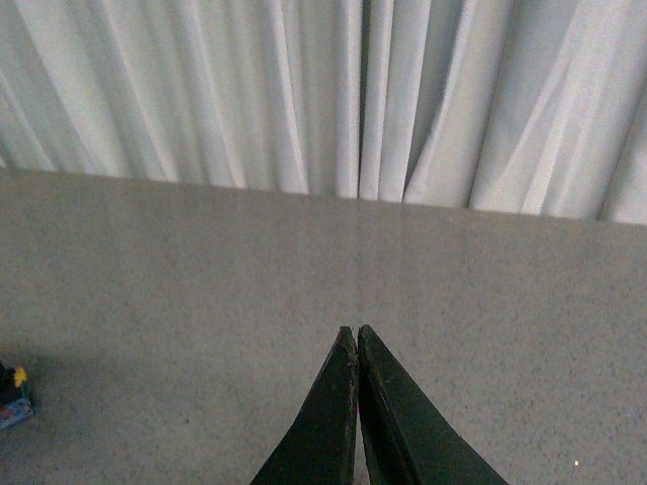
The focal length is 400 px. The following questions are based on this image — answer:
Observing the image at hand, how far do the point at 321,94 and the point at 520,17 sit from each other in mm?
275

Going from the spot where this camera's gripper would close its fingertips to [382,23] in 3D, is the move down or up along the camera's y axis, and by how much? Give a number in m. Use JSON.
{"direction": "up", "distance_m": 0.300}

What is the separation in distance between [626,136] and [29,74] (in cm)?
96.4

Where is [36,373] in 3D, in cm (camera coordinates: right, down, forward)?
(-27.5, 12.1, 38.2)

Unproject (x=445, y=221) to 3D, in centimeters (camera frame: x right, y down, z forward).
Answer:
(18.3, -3.9, 60.8)

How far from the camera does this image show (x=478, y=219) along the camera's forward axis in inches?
24.03

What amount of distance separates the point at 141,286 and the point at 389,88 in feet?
1.37

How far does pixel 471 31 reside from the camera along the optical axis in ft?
1.60

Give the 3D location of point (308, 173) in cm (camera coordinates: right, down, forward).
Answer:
(-2.6, -12.8, 69.7)

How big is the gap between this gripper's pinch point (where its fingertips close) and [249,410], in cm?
27.7

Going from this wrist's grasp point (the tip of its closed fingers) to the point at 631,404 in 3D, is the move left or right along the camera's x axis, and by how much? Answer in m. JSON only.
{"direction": "right", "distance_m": 0.252}

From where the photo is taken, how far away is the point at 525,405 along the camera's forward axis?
0.34 m

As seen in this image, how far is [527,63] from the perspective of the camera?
1.578 ft

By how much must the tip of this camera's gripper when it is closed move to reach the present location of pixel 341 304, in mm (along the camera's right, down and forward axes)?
(12, 42, 356)

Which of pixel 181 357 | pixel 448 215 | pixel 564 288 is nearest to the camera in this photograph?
pixel 181 357

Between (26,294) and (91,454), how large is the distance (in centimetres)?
27.4

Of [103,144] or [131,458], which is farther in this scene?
[103,144]

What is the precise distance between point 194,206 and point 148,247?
0.13 m

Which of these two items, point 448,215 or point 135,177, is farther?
point 135,177

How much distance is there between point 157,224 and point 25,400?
12.94 inches

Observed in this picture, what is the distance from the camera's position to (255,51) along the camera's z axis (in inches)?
23.70

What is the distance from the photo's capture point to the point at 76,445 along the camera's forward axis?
319 millimetres

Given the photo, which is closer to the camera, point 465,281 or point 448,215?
point 465,281

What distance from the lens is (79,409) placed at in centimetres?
34.7

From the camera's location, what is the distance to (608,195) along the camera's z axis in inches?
22.66

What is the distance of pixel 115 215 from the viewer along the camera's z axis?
66.0 cm

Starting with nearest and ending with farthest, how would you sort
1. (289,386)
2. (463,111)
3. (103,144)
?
(289,386) → (463,111) → (103,144)
